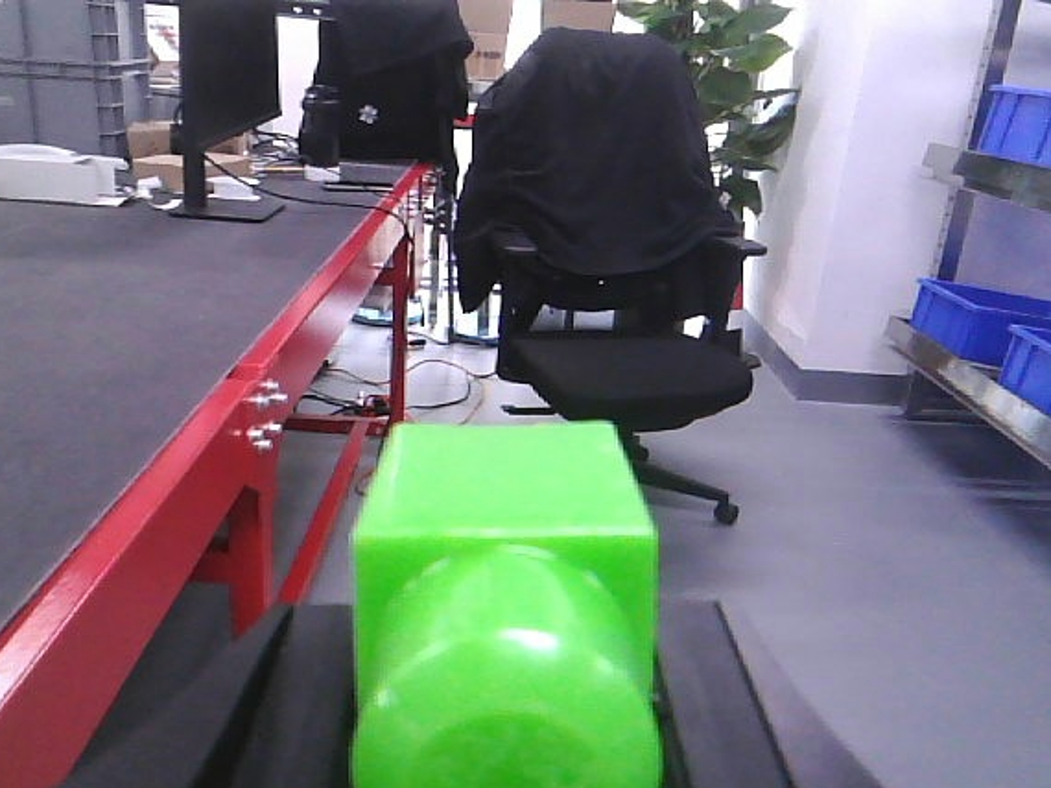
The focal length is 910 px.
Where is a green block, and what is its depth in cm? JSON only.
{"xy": [504, 609], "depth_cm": 8.2}
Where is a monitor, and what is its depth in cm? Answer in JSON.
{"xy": [222, 83], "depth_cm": 159.7}
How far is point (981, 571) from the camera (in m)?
2.13
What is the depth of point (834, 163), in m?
2.84
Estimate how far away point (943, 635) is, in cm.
190.2
